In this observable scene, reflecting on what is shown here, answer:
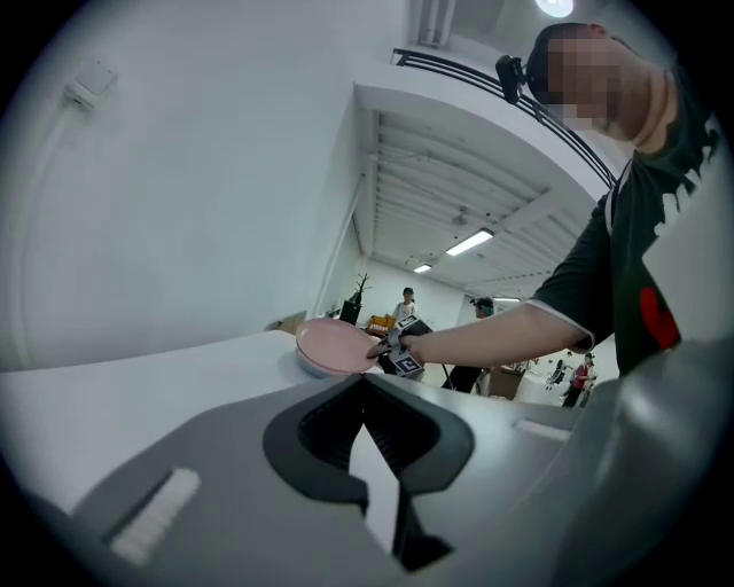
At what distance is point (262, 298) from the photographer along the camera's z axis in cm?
82.3

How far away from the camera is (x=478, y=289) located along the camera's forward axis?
4.688 metres

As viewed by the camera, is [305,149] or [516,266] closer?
[305,149]

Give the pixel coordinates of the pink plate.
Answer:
(333, 343)

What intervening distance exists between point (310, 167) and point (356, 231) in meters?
2.874

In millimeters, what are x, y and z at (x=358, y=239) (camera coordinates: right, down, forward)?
(-153, -1256, 4121)

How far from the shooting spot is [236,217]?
1.649 feet

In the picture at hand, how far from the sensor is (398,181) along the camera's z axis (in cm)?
209.9

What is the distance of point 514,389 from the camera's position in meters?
2.368

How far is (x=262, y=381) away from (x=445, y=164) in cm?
222.5

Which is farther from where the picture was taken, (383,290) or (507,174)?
(383,290)

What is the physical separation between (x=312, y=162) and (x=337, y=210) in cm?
75.4

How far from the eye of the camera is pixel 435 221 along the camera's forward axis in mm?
2795

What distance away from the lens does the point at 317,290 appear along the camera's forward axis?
178.9 centimetres

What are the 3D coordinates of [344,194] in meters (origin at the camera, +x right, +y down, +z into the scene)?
(-0.198, -0.952, 1.578)

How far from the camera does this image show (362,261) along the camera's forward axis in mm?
4886

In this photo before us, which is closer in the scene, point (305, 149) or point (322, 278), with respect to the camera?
point (305, 149)

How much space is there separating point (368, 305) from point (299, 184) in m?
4.241
